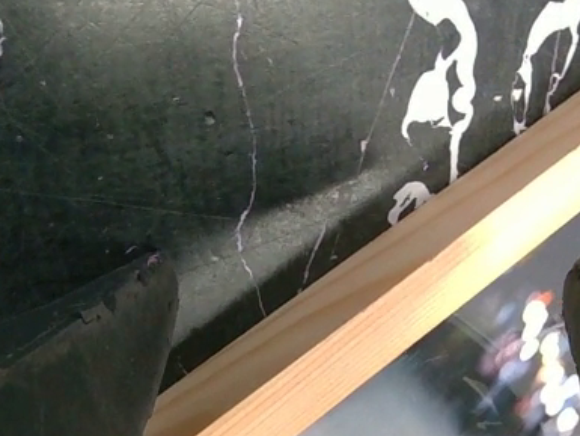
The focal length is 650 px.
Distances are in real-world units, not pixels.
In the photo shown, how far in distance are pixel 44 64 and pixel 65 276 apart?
45 millimetres

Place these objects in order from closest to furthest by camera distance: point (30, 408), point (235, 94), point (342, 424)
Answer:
point (30, 408) < point (235, 94) < point (342, 424)

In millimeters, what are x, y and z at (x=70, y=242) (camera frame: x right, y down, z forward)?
(-46, 5, 145)

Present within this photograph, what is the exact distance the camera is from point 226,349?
17.0 cm

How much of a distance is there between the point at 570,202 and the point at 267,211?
0.285ft

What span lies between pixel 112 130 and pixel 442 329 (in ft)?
0.366

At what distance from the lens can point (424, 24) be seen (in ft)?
0.521

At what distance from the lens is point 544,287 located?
0.207m

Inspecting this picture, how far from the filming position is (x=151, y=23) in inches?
5.30

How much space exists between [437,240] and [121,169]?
0.079 metres

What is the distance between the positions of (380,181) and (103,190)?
2.70 inches

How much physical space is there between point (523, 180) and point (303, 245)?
0.203 ft

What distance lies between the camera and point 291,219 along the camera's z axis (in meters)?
0.164

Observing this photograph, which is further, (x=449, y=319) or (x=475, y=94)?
(x=449, y=319)

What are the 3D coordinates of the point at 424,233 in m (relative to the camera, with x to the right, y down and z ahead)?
(0.036, 0.004, 0.171)

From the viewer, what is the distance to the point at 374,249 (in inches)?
6.87

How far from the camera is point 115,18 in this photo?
0.132 meters

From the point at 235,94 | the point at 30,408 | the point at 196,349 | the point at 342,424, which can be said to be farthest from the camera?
the point at 342,424

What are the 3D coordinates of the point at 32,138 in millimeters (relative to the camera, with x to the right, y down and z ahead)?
(-50, -16, 134)

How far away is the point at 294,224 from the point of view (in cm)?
16.5

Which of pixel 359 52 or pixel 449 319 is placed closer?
pixel 359 52

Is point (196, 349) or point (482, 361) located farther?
point (482, 361)

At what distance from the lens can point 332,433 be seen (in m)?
0.191
